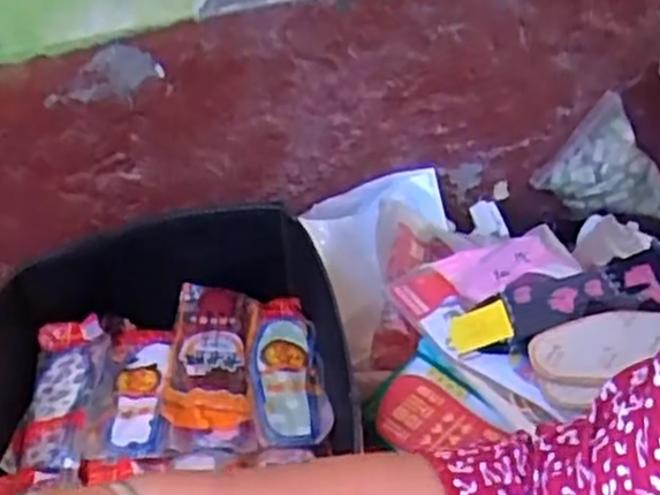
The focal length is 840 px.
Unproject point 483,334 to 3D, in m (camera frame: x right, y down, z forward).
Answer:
(0.131, 0.074, 0.715)

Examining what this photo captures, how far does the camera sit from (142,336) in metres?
0.948

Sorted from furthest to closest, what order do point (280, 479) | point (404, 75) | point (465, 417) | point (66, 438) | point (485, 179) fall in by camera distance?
point (485, 179)
point (404, 75)
point (66, 438)
point (465, 417)
point (280, 479)

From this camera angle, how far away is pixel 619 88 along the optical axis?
1.457m

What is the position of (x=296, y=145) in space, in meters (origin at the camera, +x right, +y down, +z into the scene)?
(-0.048, -0.146, 1.201)

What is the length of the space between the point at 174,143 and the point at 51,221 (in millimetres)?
187

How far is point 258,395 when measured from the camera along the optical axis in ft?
2.745

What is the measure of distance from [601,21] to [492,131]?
250 mm

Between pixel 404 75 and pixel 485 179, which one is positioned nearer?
pixel 404 75

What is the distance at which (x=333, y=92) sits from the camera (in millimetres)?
1212

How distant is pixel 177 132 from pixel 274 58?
166 mm

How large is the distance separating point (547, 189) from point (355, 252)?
474 millimetres

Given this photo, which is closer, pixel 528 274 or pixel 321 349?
pixel 528 274

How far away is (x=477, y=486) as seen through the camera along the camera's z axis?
350 millimetres

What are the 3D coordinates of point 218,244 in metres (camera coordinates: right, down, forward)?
(-0.124, -0.003, 0.934)

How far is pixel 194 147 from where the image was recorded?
1135 mm

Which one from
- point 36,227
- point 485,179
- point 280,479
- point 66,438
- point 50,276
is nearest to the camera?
point 280,479

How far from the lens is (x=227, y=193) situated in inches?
47.06

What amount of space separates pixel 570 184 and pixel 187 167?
681 millimetres

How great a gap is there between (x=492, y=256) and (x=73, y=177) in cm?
56.4

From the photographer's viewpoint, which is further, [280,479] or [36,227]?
[36,227]

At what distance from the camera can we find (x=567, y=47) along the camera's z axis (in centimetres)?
135.9

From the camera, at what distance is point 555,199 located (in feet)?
4.910
